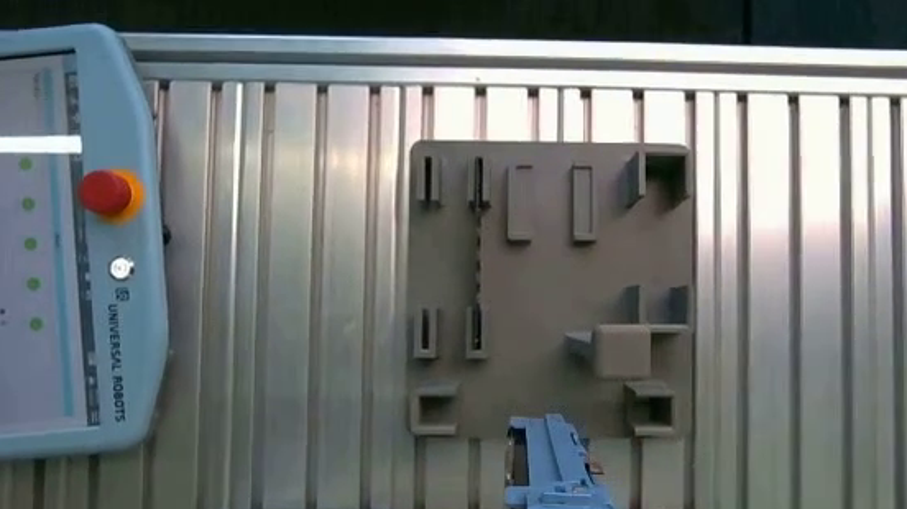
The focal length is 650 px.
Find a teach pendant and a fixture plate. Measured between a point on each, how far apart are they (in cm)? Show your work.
Teach pendant: pixel (58, 222), depth: about 44.2 cm
Fixture plate: pixel (551, 289), depth: about 47.3 cm
Difference in the image plane: about 34.3 cm
Depth difference = 47.3 - 44.2 = 3.1 cm
Total distance = sqrt(difference in the image plane^2 + depth difference^2) = sqrt(34.3^2 + 3.1^2) = 34.4 cm
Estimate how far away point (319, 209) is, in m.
0.48
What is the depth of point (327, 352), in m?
0.48
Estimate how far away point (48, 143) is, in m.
0.44
